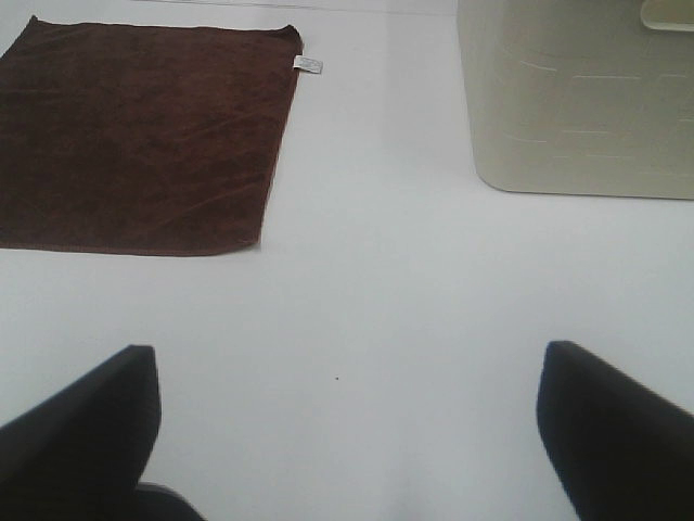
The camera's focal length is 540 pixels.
- Which is at a greater distance from the camera, the surface at column 496, row 112 or the surface at column 71, row 24? Return JSON.
- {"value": "surface at column 71, row 24"}
- Distance of the surface at column 62, row 431 from the lens (cm)? Return JSON.
- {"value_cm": 8.3}
- The surface at column 239, row 406 vs the surface at column 592, row 154: is the first one nearer the camera? Return JSON.
- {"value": true}
